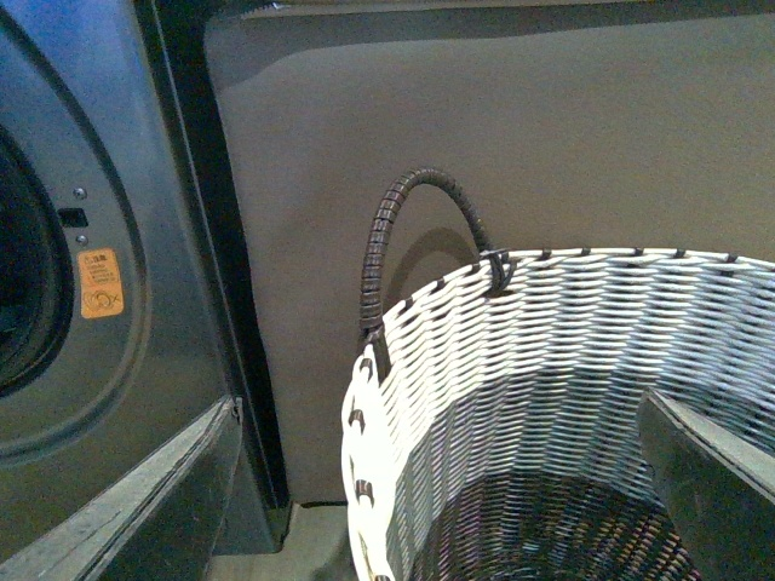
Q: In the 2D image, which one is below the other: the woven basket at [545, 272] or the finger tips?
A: the finger tips
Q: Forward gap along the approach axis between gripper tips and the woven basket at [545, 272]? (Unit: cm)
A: 26.3
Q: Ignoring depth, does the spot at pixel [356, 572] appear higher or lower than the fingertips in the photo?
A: lower
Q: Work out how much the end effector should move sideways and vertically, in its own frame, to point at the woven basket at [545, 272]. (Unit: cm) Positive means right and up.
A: 11.6, -10.5
